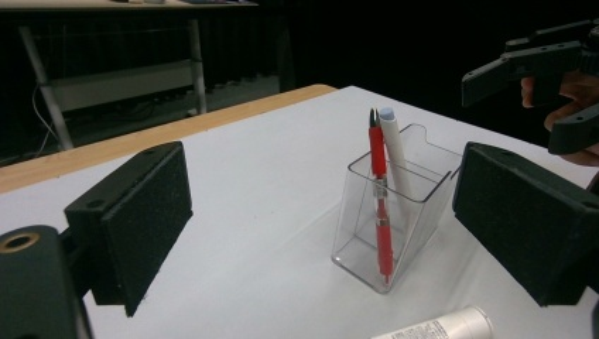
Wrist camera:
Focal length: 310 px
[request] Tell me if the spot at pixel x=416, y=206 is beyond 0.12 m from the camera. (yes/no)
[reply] Yes.
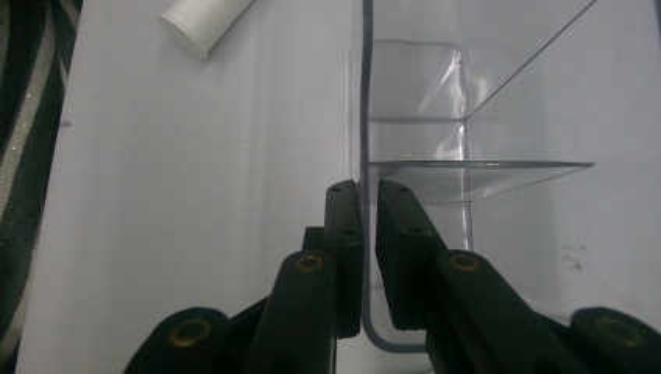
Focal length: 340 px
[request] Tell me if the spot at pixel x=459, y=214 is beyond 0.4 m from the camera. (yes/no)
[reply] No.
